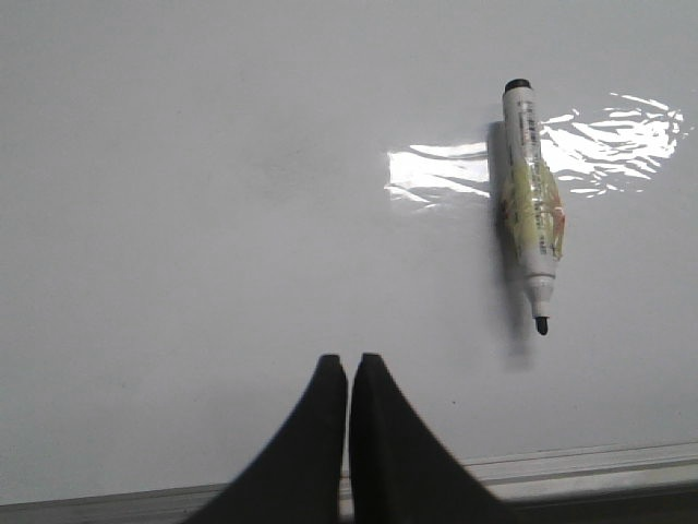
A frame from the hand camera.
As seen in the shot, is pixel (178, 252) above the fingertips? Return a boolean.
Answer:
true
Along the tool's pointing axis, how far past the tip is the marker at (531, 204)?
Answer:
14.4 cm
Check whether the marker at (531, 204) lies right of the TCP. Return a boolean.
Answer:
true
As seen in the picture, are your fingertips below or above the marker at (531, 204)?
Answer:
below
